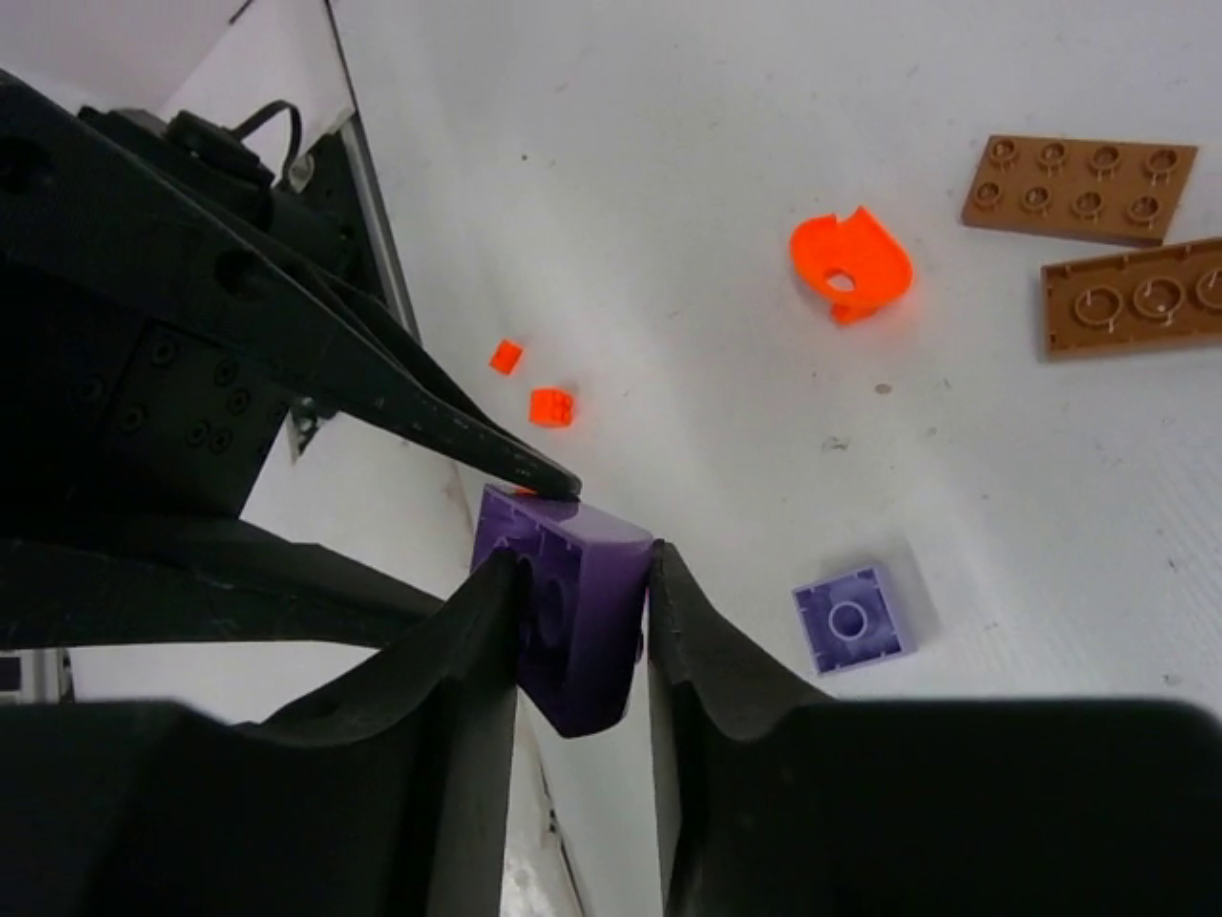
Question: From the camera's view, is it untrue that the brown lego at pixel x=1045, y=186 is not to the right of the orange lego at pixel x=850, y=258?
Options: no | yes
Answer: yes

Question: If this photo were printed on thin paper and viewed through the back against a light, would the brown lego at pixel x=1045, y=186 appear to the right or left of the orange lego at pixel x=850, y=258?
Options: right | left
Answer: left

